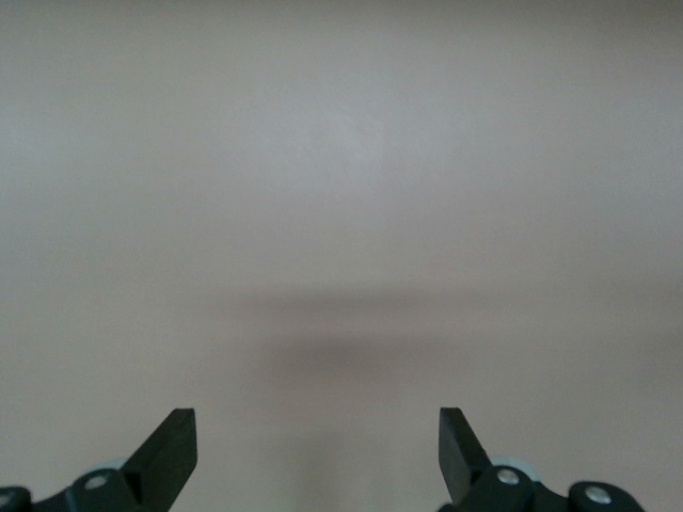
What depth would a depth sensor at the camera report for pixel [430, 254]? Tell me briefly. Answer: From the lens, pixel [430, 254] is about 61 cm away.
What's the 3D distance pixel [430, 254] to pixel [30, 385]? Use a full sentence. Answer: The real-world distance between pixel [430, 254] and pixel [30, 385] is approximately 67 cm.
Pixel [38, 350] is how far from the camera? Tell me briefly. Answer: By my estimate, pixel [38, 350] is 65 cm from the camera.
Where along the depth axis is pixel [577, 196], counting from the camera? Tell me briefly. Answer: In camera coordinates, pixel [577, 196] has a depth of 59 cm.
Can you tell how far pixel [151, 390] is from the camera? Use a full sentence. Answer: From the viewpoint of this photo, pixel [151, 390] is 66 cm away.
